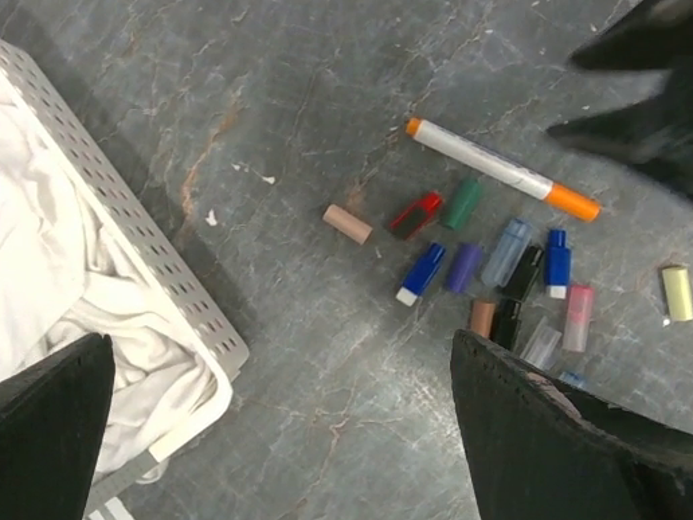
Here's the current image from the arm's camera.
the pink pen distance from fingertips: 26.3 centimeters
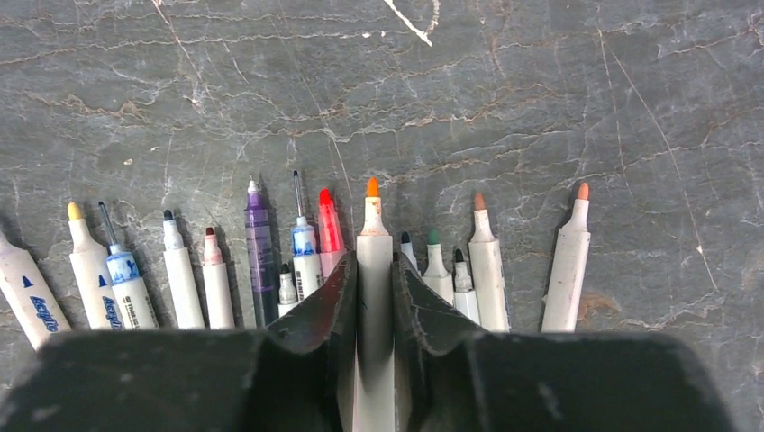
the white pen barrel seen at (x=215, y=274) distance from fingertips: 6.6 centimeters
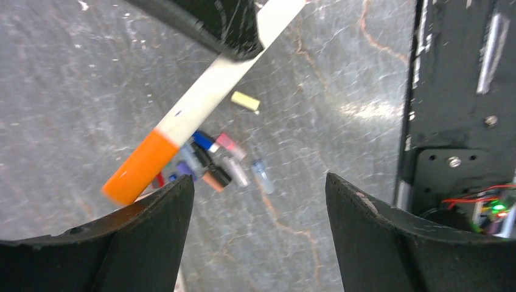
the pink pen distance from fingertips: 17.0 centimeters
